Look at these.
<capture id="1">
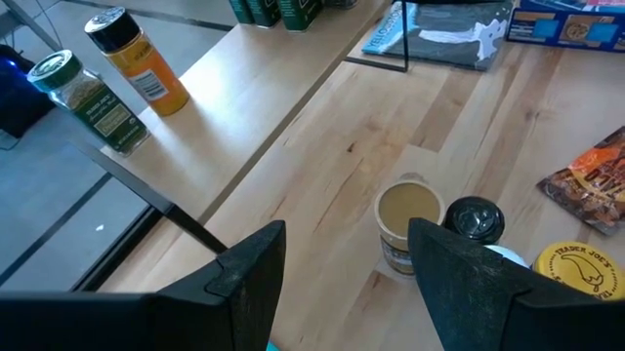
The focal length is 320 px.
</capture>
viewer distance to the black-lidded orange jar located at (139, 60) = 32.7 cm
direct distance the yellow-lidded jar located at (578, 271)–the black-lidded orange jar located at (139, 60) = 42.4 cm
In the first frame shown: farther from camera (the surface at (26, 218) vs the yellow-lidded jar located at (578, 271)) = The surface at (26, 218)
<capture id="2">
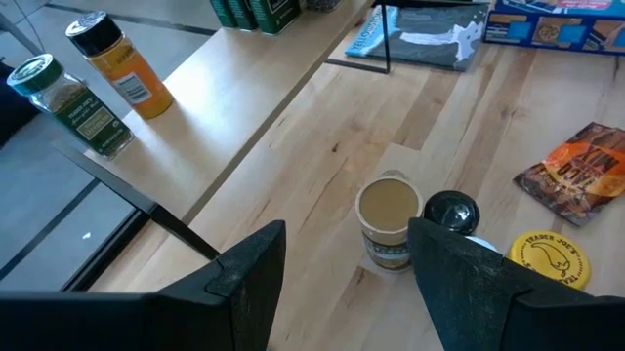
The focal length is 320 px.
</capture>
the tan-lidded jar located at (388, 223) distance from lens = 26.9 cm
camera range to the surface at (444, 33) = 54.6 cm
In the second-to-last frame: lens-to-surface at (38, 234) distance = 171.8 cm
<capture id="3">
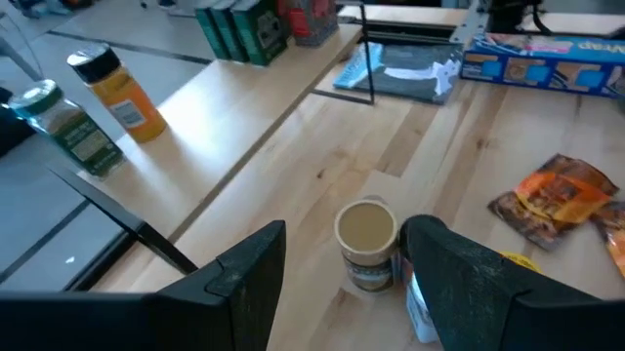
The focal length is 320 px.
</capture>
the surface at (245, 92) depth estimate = 41.9 cm
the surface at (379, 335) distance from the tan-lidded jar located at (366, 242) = 12.1 cm
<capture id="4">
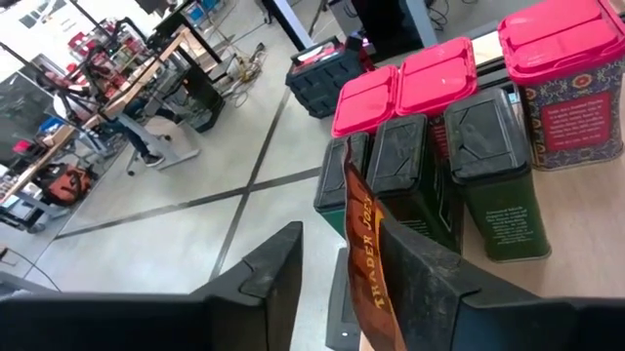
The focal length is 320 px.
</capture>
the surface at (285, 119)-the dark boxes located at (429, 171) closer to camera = The dark boxes located at (429, 171)
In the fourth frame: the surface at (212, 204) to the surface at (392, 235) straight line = 245.8 cm
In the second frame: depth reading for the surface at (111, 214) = 162.8 cm
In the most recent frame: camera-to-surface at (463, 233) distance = 20.3 cm
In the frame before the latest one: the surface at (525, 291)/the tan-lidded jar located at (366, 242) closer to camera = The surface at (525, 291)
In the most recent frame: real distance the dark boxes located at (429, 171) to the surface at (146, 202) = 349.2 cm
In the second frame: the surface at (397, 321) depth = 32.3 cm
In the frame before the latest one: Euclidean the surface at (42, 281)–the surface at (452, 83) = 193.5 cm
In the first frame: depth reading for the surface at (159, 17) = 297.8 cm
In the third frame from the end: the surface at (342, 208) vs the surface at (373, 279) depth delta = 5.9 cm
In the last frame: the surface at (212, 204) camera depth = 241.0 cm
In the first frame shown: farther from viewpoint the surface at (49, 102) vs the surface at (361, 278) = The surface at (49, 102)
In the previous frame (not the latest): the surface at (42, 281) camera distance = 150.2 cm
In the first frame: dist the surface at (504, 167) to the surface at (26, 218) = 239.8 cm
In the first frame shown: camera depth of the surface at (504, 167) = 38.6 cm
